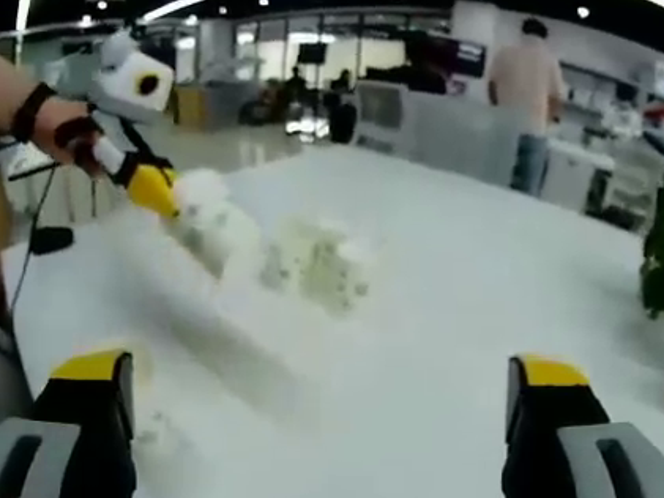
Operator: Could you tell me how far apart the spot at (117,339) and the spot at (196,115) really are? Answer in centimetres.
Robot: approximately 527.9 cm
Operator: What is the distance between the camera and the spot at (197,68)? Answer in centimetres.
Robot: approximately 493.3 cm
Operator: Say whether the spot at (196,115) sits closer to the lens than the spot at (328,183) does.
Robot: no
Operator: What is the distance between the camera and the spot at (117,339)? Answer in centimetres.
Robot: approximately 33.6 cm
Operator: Camera distance of the spot at (169,133)? Answer in centimetres.
Robot: approximately 476.3 cm
Operator: Would the spot at (111,298) be farther from the viewpoint than the spot at (175,467)?
Robot: yes
Operator: Using depth, how far is the spot at (169,133) from the spot at (197,68)? Answer in centimetres.
Robot: approximately 133.9 cm
